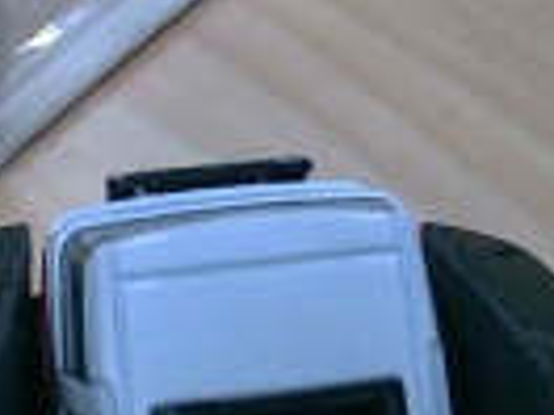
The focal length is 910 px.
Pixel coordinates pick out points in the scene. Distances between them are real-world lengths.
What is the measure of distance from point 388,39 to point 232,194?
9.5cm

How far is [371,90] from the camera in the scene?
0.539 ft

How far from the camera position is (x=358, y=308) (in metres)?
0.08

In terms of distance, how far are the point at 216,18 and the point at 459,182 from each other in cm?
5.3

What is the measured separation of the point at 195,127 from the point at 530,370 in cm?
9.0

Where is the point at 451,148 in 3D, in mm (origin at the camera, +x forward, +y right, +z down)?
(160, 29, -10)

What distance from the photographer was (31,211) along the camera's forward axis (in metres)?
0.14

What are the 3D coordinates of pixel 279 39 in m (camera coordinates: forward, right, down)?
(0.168, 0.000, -0.030)

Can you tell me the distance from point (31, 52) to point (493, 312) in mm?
105

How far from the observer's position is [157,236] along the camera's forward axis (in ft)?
0.26

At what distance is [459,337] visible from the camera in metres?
0.09

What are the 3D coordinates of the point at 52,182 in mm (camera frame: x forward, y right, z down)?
(144, -36, -4)

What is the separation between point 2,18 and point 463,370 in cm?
11.2

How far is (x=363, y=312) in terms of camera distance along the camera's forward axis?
0.08m

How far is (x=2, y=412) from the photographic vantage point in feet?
0.25

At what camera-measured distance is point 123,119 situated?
154mm

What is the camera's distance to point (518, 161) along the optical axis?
160 millimetres

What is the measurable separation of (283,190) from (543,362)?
27 mm
